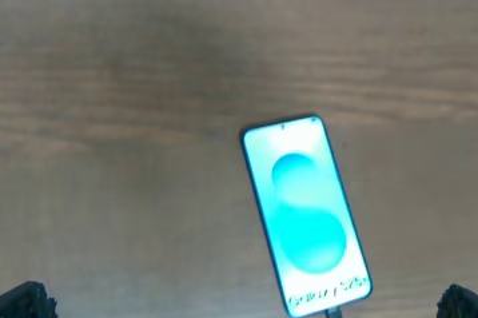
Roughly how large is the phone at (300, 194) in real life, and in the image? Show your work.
Actual size ≈ 15.8 cm
Opposite edges: (280, 121), (331, 306)
Apparent size = √((331 − 280)² + (306 − 121)²) = 192 px
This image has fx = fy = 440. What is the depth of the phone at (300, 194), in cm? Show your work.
Distance from the camera = focal length × actual size ÷ apparent size = 440 × 15.8 ÷ 192 = 36.2 cm
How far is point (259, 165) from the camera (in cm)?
36.5
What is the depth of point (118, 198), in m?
0.343
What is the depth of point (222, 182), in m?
0.362
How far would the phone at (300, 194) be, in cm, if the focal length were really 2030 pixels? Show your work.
Distance from the camera = focal length × actual size ÷ apparent size = 2030 × 15.8 ÷ 192 = 167.1 cm
